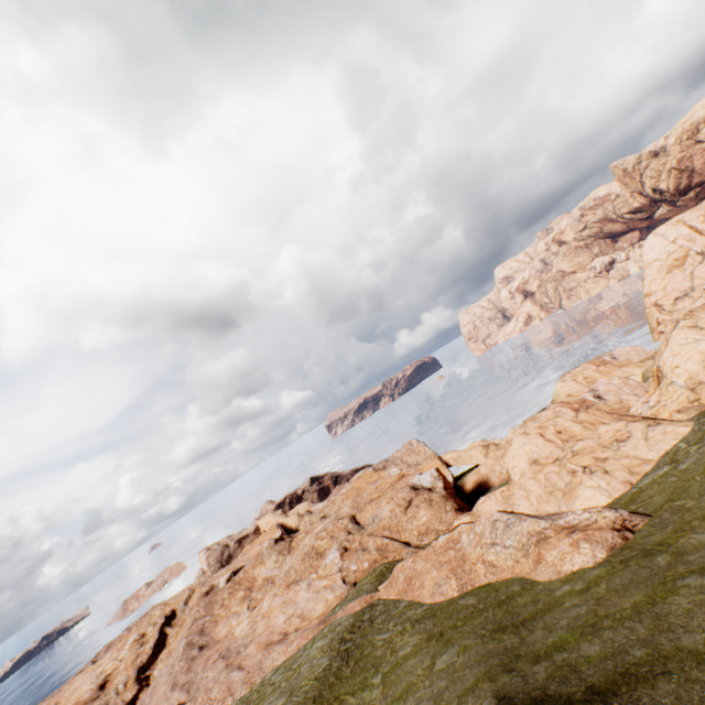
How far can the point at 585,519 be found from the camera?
1839 cm

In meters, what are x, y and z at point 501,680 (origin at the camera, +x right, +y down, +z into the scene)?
(4.32, 9.49, 10.20)

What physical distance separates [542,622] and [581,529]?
672cm

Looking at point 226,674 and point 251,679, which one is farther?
point 226,674

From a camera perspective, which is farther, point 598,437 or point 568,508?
point 598,437

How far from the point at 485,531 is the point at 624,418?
14246 mm

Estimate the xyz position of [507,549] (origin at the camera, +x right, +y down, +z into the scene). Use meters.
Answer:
(8.93, 11.35, 20.34)

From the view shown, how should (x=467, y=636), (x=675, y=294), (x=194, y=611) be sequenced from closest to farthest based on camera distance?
(x=467, y=636)
(x=194, y=611)
(x=675, y=294)

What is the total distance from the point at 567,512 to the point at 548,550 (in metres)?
2.65

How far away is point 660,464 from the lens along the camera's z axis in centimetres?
2148

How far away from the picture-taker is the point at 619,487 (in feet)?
72.2

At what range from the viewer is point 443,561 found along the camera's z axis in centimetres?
2359

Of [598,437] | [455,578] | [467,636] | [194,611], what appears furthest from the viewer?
[194,611]

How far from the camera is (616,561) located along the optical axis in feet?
48.4

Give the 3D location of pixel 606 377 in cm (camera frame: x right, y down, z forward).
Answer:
(3678, 359, 5106)

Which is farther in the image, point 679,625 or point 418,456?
point 418,456

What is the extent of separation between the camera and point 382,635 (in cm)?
2041

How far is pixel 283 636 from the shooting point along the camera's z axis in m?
30.8

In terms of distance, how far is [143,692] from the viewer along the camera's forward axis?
44.3 metres

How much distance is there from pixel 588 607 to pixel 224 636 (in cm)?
4204

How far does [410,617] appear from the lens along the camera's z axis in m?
20.7

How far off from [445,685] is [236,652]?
28.7 metres

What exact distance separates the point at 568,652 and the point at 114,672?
7028 centimetres
